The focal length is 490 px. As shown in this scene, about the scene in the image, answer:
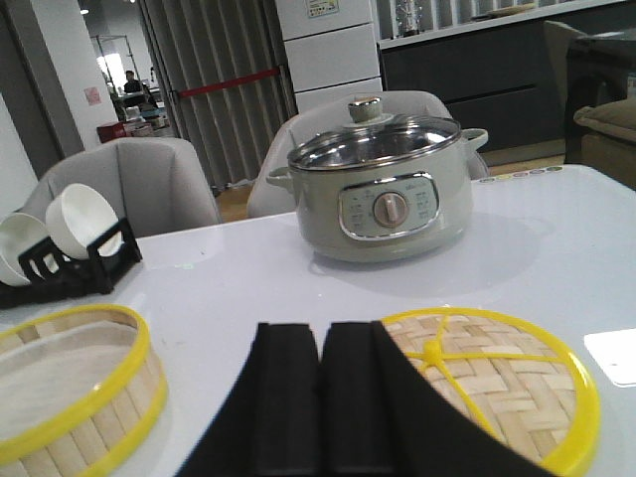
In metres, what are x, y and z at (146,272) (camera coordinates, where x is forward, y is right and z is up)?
(0.791, -0.271, -0.074)

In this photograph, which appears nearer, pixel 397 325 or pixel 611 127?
pixel 397 325

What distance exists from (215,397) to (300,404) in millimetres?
411

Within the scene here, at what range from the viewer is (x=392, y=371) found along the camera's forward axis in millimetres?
92

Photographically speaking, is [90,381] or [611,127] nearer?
[90,381]

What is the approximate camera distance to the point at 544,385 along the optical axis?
0.356 m

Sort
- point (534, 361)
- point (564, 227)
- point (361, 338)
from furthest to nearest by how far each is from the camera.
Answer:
point (564, 227), point (534, 361), point (361, 338)

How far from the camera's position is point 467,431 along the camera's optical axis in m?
0.074

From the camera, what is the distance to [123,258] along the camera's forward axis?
0.804 meters

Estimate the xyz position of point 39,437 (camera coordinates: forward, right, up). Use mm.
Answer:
(367, -205, -157)

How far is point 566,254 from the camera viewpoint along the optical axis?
574 mm

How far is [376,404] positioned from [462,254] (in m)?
0.568

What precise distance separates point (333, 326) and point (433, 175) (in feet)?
1.644

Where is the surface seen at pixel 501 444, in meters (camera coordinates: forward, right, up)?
(0.071, 0.027, -0.031)

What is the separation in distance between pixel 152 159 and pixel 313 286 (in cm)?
61.4

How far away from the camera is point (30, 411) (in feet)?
1.496

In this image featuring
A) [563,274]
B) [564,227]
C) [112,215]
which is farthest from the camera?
[112,215]

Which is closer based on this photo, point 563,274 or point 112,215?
point 563,274

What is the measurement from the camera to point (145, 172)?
3.564 feet

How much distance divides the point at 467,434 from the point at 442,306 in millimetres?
471

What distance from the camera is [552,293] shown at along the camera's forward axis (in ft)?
1.665

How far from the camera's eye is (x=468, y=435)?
0.073 meters

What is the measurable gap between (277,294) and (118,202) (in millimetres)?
643
